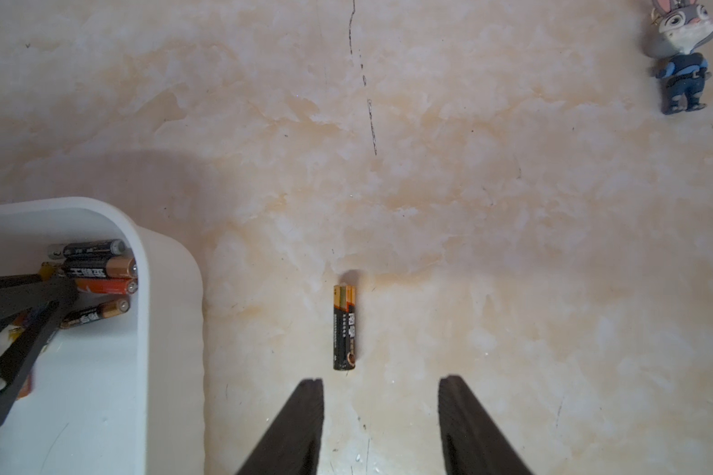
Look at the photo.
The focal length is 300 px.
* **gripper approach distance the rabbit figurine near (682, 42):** 173mm
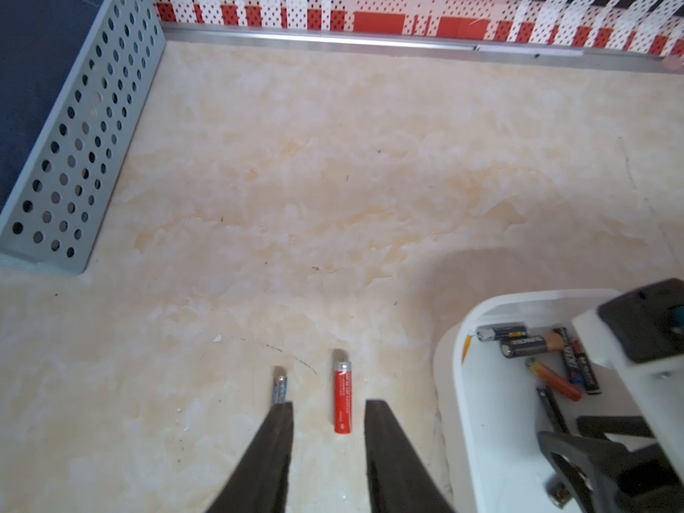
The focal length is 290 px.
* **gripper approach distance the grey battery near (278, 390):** 92mm
